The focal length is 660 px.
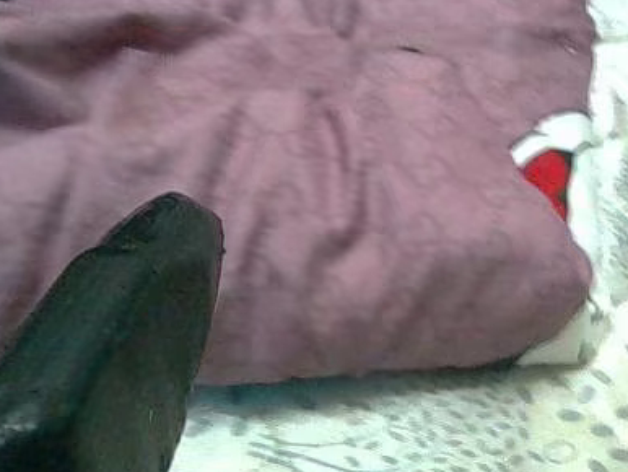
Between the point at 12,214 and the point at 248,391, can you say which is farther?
the point at 248,391

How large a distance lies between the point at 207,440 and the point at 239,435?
0.033 feet

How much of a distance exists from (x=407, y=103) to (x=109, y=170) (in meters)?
0.11

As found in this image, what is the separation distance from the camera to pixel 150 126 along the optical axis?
0.689ft

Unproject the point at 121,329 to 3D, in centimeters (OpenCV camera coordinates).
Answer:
(-1.9, 0.9, 6.7)

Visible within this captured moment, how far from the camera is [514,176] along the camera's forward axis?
22.7 centimetres

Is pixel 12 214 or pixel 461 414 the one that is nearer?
pixel 12 214

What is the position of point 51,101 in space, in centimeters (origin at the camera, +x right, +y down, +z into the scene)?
(-8.2, -4.2, 21.2)

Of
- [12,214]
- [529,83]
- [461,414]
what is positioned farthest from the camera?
[529,83]

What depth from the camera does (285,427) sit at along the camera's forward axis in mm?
219

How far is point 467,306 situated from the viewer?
0.21m

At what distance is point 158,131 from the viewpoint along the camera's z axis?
20.9cm

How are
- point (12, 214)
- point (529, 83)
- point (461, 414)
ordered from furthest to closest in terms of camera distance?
point (529, 83)
point (461, 414)
point (12, 214)

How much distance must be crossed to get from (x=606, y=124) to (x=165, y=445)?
0.36 m

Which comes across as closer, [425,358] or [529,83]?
[425,358]

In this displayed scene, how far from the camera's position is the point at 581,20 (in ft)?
1.38

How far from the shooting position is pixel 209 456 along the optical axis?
211 millimetres

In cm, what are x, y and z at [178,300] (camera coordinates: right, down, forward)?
(-1.6, 0.8, 8.2)

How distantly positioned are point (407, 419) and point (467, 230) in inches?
2.66

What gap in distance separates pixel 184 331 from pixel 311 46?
0.768 feet

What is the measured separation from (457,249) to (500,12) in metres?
0.25

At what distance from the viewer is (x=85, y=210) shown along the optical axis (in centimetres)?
19.3

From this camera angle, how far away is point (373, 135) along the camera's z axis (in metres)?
0.22
